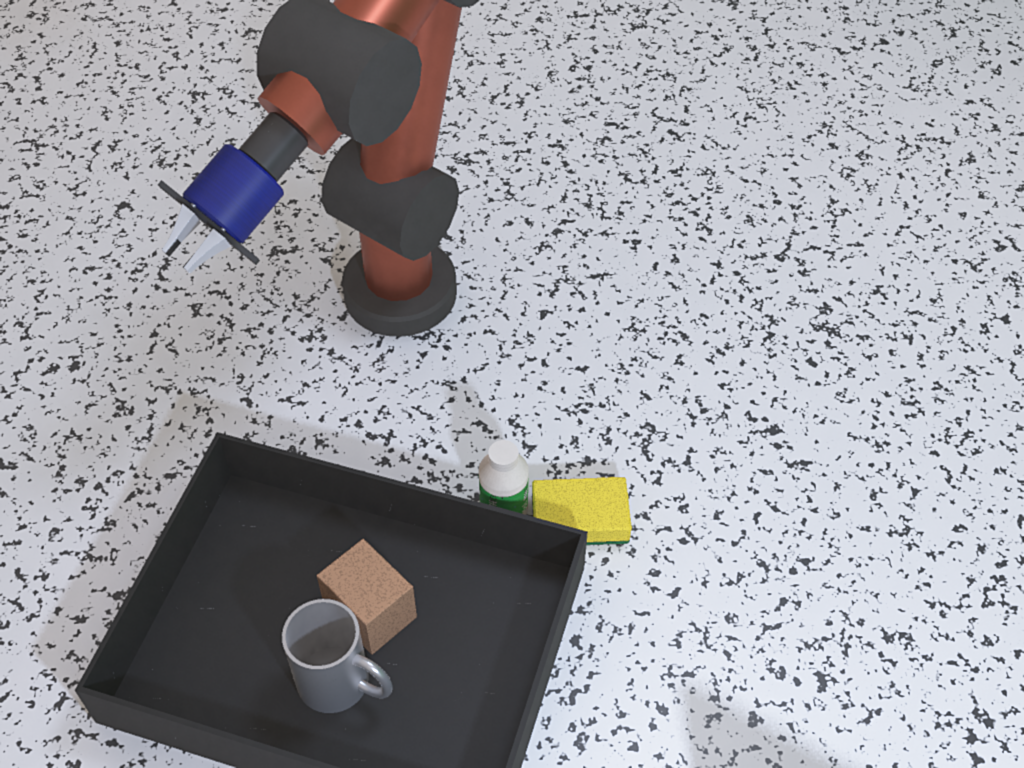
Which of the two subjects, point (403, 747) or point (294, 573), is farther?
point (294, 573)

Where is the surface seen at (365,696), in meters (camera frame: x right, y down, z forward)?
(-0.141, 0.301, 1.246)

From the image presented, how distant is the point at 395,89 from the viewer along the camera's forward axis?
1186mm

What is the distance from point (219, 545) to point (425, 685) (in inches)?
10.62

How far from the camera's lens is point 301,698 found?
1.243m

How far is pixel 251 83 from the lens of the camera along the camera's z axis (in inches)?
70.62

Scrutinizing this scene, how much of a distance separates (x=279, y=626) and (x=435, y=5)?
2.056ft

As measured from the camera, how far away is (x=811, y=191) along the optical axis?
1.666 meters

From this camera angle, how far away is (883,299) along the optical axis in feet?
5.102

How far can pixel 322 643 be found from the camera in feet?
4.143

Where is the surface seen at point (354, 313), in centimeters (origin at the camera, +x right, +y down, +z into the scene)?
(-18.5, -8.3, 151.6)

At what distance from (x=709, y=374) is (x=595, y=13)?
67.3cm

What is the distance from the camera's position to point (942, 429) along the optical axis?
1.440 metres

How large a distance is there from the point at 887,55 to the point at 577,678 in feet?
3.454

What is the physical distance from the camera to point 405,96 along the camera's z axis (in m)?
1.206

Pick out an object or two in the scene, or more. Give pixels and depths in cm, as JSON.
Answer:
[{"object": "box", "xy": [370, 593], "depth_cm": 124.0}, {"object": "bottle", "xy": [504, 478], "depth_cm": 130.0}]

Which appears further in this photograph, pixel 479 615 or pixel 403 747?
pixel 479 615

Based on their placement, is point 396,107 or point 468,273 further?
point 468,273
